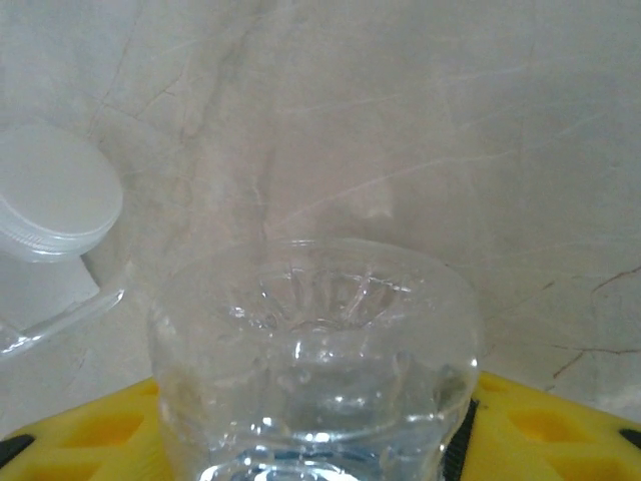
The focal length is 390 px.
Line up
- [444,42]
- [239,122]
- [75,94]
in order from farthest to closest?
[75,94] > [239,122] > [444,42]

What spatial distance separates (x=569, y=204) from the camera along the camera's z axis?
85 mm

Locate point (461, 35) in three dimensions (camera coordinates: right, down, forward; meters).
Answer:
(0.032, -0.046, 0.087)

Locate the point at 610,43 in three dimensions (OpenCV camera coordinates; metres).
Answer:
(0.057, -0.039, 0.076)

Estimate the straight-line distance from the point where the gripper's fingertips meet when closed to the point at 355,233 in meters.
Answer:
0.042

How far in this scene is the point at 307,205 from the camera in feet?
0.376

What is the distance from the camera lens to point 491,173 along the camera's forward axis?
0.298ft

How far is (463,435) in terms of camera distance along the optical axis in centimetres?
7.8

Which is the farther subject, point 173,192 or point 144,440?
point 173,192

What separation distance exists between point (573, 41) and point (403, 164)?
0.042m

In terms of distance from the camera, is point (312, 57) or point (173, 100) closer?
point (312, 57)

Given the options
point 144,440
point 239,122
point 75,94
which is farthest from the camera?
point 75,94

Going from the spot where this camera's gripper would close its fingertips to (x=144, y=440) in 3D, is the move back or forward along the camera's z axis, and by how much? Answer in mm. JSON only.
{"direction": "back", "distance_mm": 30}

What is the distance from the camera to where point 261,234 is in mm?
124

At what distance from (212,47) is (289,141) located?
0.124ft

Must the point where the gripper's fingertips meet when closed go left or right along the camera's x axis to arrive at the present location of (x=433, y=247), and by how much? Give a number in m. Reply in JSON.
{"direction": "right", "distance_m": 0.029}

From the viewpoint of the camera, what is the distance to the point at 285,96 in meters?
0.110

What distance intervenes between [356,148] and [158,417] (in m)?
0.076

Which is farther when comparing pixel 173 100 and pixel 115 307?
pixel 115 307

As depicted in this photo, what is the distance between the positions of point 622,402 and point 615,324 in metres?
0.019

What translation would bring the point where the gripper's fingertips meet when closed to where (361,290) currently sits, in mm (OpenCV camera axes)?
(11, -22, 16)

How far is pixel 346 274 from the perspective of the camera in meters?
0.111

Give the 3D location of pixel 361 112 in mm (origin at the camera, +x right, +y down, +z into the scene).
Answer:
(12, -33, 101)

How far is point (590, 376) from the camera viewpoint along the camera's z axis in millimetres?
91

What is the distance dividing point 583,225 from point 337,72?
0.225ft

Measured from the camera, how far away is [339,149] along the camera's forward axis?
0.349ft

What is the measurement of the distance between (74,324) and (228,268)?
0.106 meters
